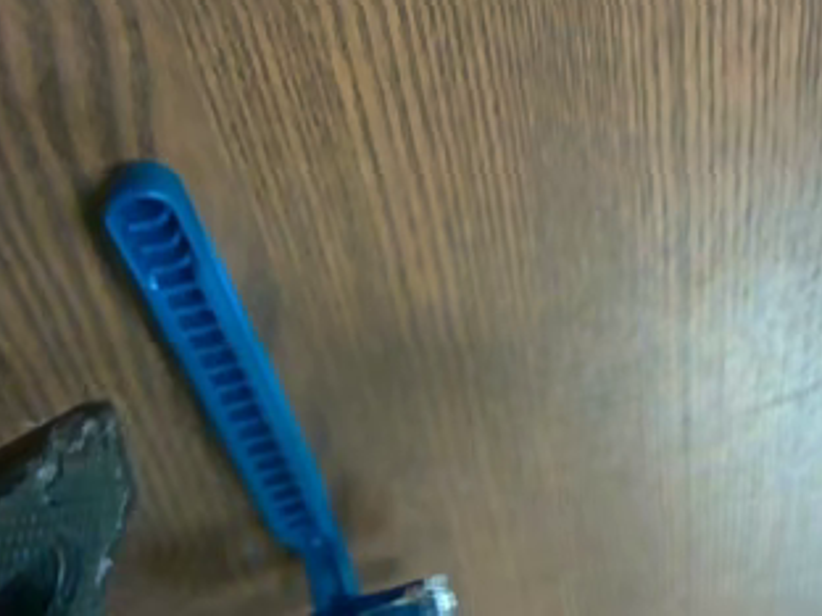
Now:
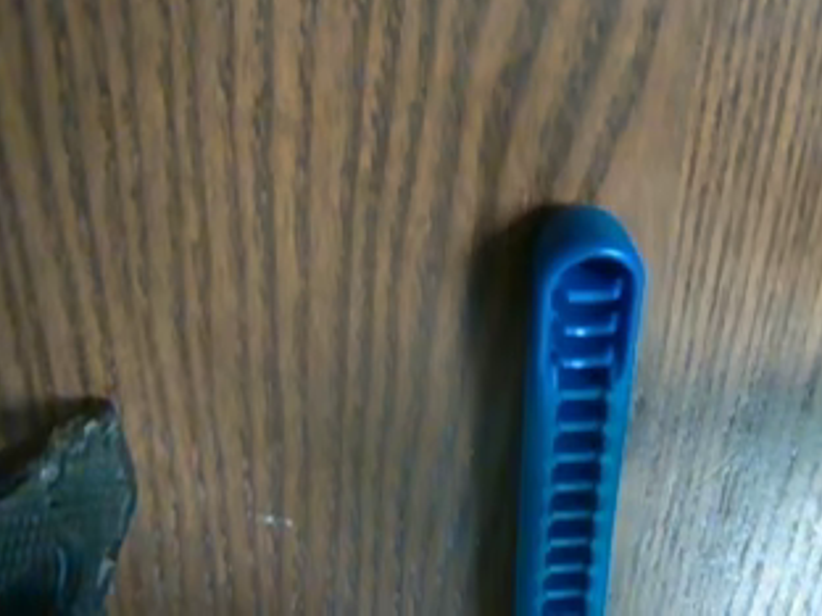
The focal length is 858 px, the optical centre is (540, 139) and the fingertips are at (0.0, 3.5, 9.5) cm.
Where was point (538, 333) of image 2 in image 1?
[123, 253]
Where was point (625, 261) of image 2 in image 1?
[163, 198]
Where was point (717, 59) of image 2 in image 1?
[195, 38]
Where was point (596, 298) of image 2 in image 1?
[150, 225]
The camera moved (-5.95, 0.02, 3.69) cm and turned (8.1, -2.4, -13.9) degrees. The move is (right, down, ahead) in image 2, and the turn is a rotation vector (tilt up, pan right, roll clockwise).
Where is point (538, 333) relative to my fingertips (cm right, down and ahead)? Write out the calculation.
Same point in image 1: (123, 253)
Lens distortion: small
Corrected for the turn = (123, 253) rotated by (-8.1, 2.4, 13.9) degrees = (129, 274)
Shift in x = 129 - 538 = -409 px
Pixels from centre = 129 - 540 = -411 px
Depth = (focal length * move right - pixels from centre * move ahead) / shift = (858 * (-5.95) - (-411) * 3.69) / (-409) = (-5105.1 - (-1516.59)) / (-409) = -3588.51 / (-409) = 8.8 cm
Right of the camera = (x - centre x) * depth / focal length = (538 - 540) * 8.8 / 858 = 0.0 cm
Down from the camera = (y - centre y) * depth / focal length = (333 - 139) * 8.8 / 858 = 2.0 cm
From the fingertips = (right, down, depth) - fingertips = (0.0, 2.0, 8.8) - (0.0, 3.5, 9.5) = (0.0, -1.5, -0.7) cm
Would closing now pinch that exact spot? maybe
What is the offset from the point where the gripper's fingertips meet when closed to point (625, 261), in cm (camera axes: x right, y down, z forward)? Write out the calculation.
Same point in image 1: (163, 198)
Lens distortion: small
Corrected for the turn = (163, 198) rotated by (-8.1, 2.4, 13.9) degrees = (183, 230)
Shift in x = 183 - 625 = -442 px
Pixels from centre = 183 - 540 = -357 px
Depth = (focal length * move right - pixels from centre * move ahead) / shift = (858 * (-5.95) - (-357) * 3.69) / (-442) = (-5105.1 - (-1317.33)) / (-442) = -3787.77 / (-442) = 8.6 cm
Right of the camera = (x - centre x) * depth / focal length = (625 - 540) * 8.6 / 858 = 0.9 cm
Down from the camera = (y - centre y) * depth / focal length = (261 - 139) * 8.6 / 858 = 1.2 cm
From the fingertips = (right, down, depth) - fingertips = (0.9, 1.2, 8.6) - (0.0, 3.5, 9.5) = (0.9, -2.3, -0.9) cm
Would closing now pinch that exact spot? no
